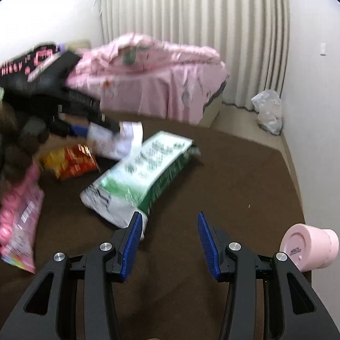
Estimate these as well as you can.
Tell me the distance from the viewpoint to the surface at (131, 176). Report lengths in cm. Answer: Approximately 17.1 cm.
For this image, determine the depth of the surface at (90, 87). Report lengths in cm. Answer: Close to 46.0 cm.
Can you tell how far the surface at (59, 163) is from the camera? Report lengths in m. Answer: It's about 0.189 m away.
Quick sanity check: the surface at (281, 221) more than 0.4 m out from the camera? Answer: No.
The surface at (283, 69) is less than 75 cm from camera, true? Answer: No.
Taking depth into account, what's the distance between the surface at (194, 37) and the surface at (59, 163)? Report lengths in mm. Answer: Approximately 2223 mm.
